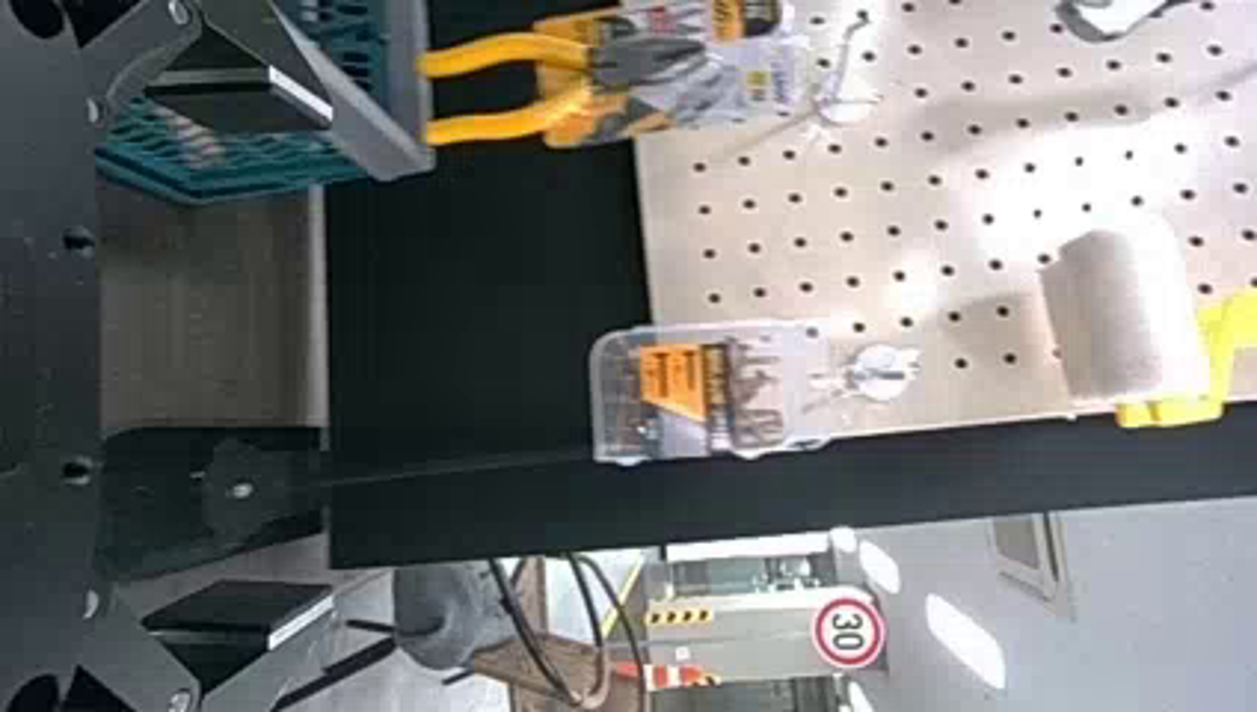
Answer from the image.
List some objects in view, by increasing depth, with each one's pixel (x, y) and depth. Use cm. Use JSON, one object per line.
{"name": "white paint roller", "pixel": [1119, 301], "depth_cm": 28.4}
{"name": "yellow pliers", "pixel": [624, 63], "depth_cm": 33.2}
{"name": "teal plastic basket", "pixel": [152, 146], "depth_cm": 33.4}
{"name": "white pegboard", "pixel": [994, 137], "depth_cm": 40.2}
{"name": "metal pegboard hook", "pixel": [828, 99], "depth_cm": 41.3}
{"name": "black cable", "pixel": [499, 577], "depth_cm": 114.9}
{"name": "round speed limit sign", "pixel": [849, 633], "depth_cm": 438.6}

